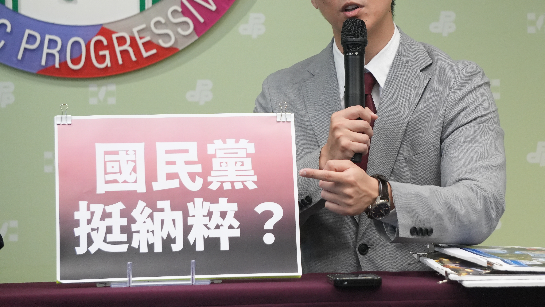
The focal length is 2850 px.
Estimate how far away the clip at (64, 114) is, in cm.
494.5
